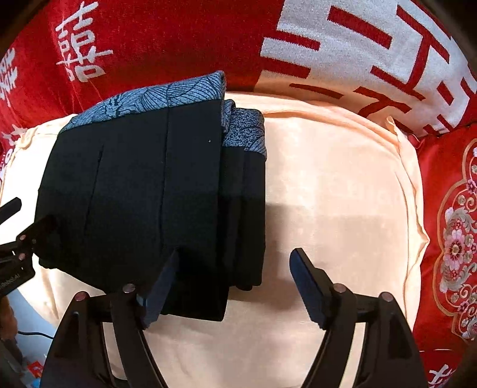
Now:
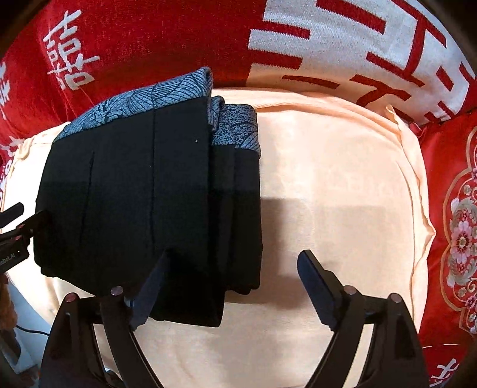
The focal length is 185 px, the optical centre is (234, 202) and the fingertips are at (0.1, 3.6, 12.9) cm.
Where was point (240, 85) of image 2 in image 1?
[248, 90]
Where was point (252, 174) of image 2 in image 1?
[259, 177]
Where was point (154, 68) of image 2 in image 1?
[167, 67]
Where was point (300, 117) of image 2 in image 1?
[305, 124]
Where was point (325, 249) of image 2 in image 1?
[325, 252]
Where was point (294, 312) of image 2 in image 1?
[294, 312]
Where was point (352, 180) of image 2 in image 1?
[353, 187]
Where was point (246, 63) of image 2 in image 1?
[257, 70]
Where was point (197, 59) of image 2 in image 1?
[209, 62]
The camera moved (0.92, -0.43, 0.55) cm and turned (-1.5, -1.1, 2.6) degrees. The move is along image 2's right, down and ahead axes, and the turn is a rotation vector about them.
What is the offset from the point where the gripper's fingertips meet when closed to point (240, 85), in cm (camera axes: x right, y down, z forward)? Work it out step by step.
Match in image 1: (248, 90)
Lens distortion: too large to triangulate
Estimated depth ≈ 20.3 cm
Right of the camera ≈ 0.7 cm
Down from the camera ≈ -15.0 cm
Offset = (right, down, depth) - fingertips = (0.7, -15.0, 20.3) - (0.1, 3.6, 12.9) = (0.6, -18.6, 7.4) cm
Is that point where the fingertips would close? no
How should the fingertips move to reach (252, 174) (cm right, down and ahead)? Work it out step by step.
Match in image 1: (259, 177)
Lens distortion: small
Corrected for the turn = (259, 177) rotated by (1.5, 1.1, -2.6) degrees = (261, 171)
Shift in x = 261 - 252 = 9 px, too small to triangulate
Estimated depth ≈ 13.6 cm
Right of the camera = (x - centre x) · depth / focal length = (252 - 234) · 13.6 / 185 = 1.3 cm
Down from the camera = (y - centre y) · depth / focal length = (174 - 202) · 13.6 / 185 = -2.1 cm
Offset = (right, down, depth) - fingertips = (1.3, -2.1, 13.6) - (0.1, 3.6, 12.9) = (1.2, -5.7, 0.7) cm
Is that point where the fingertips would close? no
